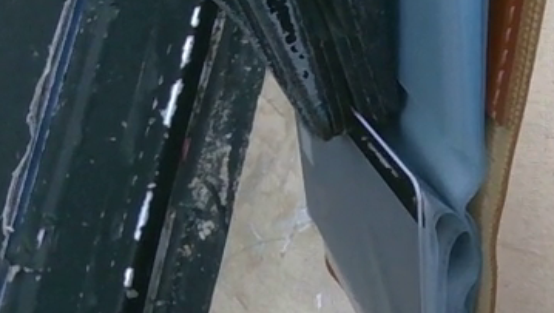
estimated depth of the spot at pixel (297, 62): 119 mm
the spot at pixel (468, 130) depth value: 97 mm
depth to the spot at pixel (17, 275): 289 mm
the spot at pixel (476, 167) observed depth: 98 mm
the spot at pixel (172, 31) depth from viewpoint: 288 mm
viewer distance to the spot at pixel (327, 6): 115 mm
the spot at pixel (476, 199) camera depth: 101 mm
straight-line distance the spot at pixel (476, 167) to the spot at pixel (468, 130): 6 mm
